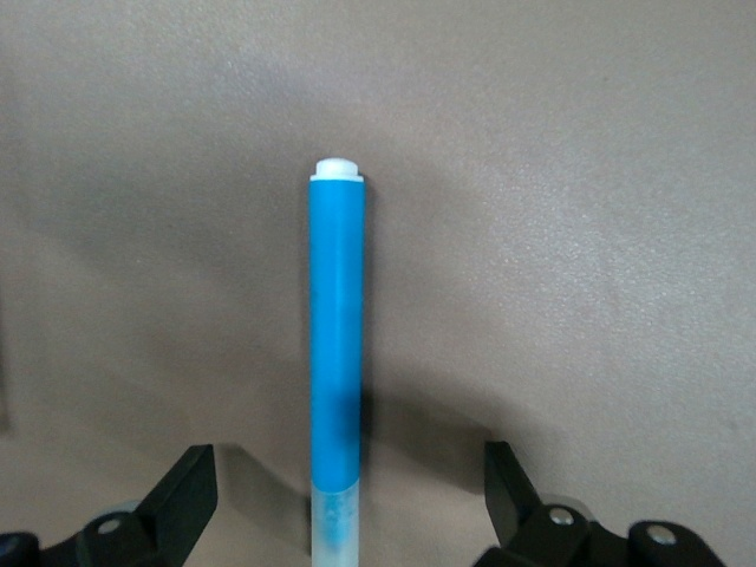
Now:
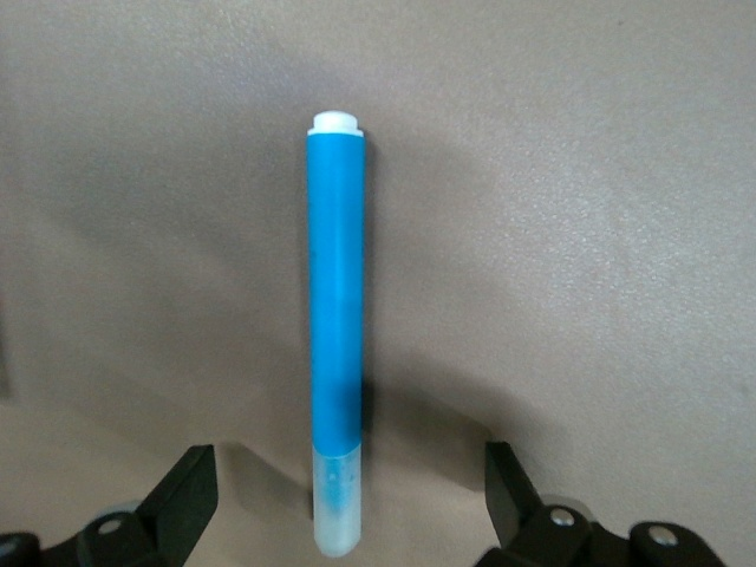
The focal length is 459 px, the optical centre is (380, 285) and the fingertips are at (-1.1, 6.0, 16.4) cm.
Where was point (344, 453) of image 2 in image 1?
[343, 489]
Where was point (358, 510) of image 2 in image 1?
[356, 545]
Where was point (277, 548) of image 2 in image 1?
out of view
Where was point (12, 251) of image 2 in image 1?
[14, 268]
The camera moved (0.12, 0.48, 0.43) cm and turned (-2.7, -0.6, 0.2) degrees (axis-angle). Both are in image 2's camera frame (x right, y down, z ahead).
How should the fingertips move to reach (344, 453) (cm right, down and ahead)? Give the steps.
Match in image 1: (343, 489)
Lens distortion: small
Corrected for the turn = (343, 489) rotated by (2.7, 0.6, -0.2) degrees = (349, 464)
Disparity in y = 464 - 453 = 11 px
Pixels from centre = 464 - 285 = 179 px
Depth = (focal length · move down - pixels from centre · move ahead) / disparity = (459 · 0.48 - 179 · 0.43) / 11 = (220.32 - 76.97) / 11 = 143.35 / 11 = 13.0 cm
Right of the camera = (x - centre x) · depth / focal length = (344 - 380) · 13.0 / 459 = -1.0 cm
Down from the camera = (y - centre y) · depth / focal length = (453 - 285) · 13.0 / 459 = 4.8 cm
From the fingertips = (right, down, depth) - fingertips = (-1.0, 4.8, 13.0) - (-1.1, 6.0, 16.4) = (0.1, -1.2, -3.4) cm
Is that point where the fingertips would close? maybe
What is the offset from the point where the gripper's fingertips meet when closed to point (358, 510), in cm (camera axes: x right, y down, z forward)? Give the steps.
Match in image 1: (356, 545)
Lens distortion: small
Corrected for the turn = (356, 545) rotated by (2.7, 0.6, -0.2) degrees = (362, 517)
Disparity in y = 517 - 510 = 7 px, too small to triangulate
Depth by eye ≈ 14.5 cm
Right of the camera = (x - centre x) · depth / focal length = (358 - 380) · 14.5 / 459 = -0.7 cm
Down from the camera = (y - centre y) · depth / focal length = (510 - 285) · 14.5 / 459 = 7.1 cm
From the fingertips = (right, down, depth) - fingertips = (-0.7, 7.1, 14.5) - (-1.1, 6.0, 16.4) = (0.4, 1.1, -1.9) cm
Is that point where the fingertips would close? yes
